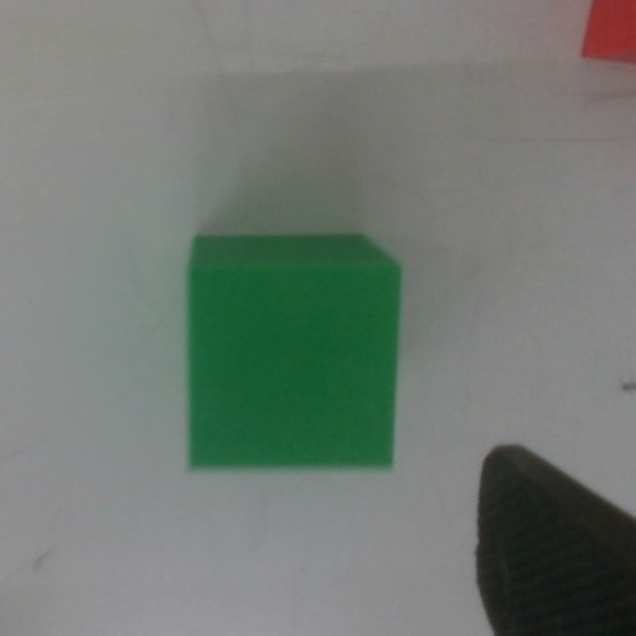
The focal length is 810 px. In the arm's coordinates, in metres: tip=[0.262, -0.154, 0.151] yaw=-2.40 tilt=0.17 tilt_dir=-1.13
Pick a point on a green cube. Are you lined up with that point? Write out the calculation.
Green cube: pixel (291, 353)
Where the gripper would land: (215, 387)
Error right in the image ≈ 0.017 m
Error up in the image ≈ 0.009 m
Image right, in the arm's axes = (cos(yaw), sin(yaw)) = (cos(-2.40), sin(-2.40)) = (-0.737, -0.675)
Image up, in the arm's axes = (-sin(yaw), cos(yaw)) = (0.675, -0.737)
Move = error right · image right + error up · image up = 0.017 · (-0.737, -0.675) + 0.009 · (0.675, -0.737) = (-0.006, -0.018) m
New position = tip + move = (0.262, -0.154) + (-0.006, -0.018) = (0.256, -0.172) m
Length of the move = √((-0.006)² + (-0.018)²) = 0.019 m
Lined up (within 0.02 m)? 0.019 < 0.02, so yes
